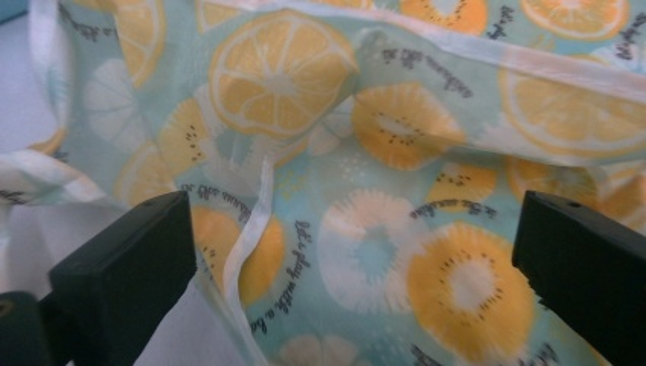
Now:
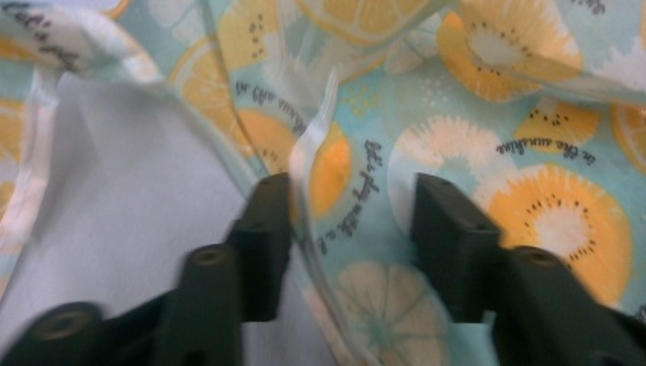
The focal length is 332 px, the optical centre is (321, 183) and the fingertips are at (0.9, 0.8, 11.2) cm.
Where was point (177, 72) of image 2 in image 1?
[121, 180]
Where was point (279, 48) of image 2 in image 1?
[214, 150]
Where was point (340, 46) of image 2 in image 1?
[267, 141]
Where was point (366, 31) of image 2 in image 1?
[286, 128]
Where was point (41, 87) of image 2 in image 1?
out of view
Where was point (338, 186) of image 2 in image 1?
[274, 266]
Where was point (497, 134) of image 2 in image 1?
[410, 201]
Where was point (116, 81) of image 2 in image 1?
[62, 203]
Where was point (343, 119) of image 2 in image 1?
[276, 203]
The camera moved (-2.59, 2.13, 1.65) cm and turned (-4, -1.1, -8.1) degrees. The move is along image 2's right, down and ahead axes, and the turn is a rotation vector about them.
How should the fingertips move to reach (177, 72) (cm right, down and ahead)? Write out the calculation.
Same point in image 1: (121, 180)
Lens distortion: small
Without the rotation = (121, 180) rotated by (4, 1.1, 8.1) degrees = (132, 129)
Shift in y = 129 - 72 = 57 px
Pixels from centre = 129 - 183 = -54 px
Depth = (focal length * move down - pixels from centre * move ahead) / shift = (332 * 2.13 - (-54) * 1.65) / 57 = (707.16 - (-89.1)) / 57 = 796.26 / 57 = 14.0 cm
Right of the camera = (x - centre x) * depth / focal length = (177 - 321) * 14.0 / 332 = -6.1 cm
Down from the camera = (y - centre y) * depth / focal length = (72 - 183) * 14.0 / 332 = -4.7 cm
Offset = (right, down, depth) - fingertips = (-6.1, -4.7, 14.0) - (0.9, 0.8, 11.2) = (-7.0, -5.5, 2.8) cm
Between the fingers? no
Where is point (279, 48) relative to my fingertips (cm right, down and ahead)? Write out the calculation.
Same point in image 1: (214, 150)
Lens distortion: small
Without the rotation = (214, 150) rotated by (4, 1.1, 8.1) degrees = (227, 112)
Shift in y = 112 - 48 = 64 px
Pixels from centre = 112 - 183 = -71 px
Depth = (focal length * move down - pixels from centre * move ahead) / shift = (332 * 2.13 - (-71) * 1.65) / 64 = (707.16 - (-117.15)) / 64 = 824.31 / 64 = 12.9 cm
Right of the camera = (x - centre x) * depth / focal length = (279 - 321) * 12.9 / 332 = -1.6 cm
Down from the camera = (y - centre y) * depth / focal length = (48 - 183) * 12.9 / 332 = -5.2 cm
Offset = (right, down, depth) - fingertips = (-1.6, -5.2, 12.9) - (0.9, 0.8, 11.2) = (-2.5, -6.0, 1.7) cm
Between the fingers? no
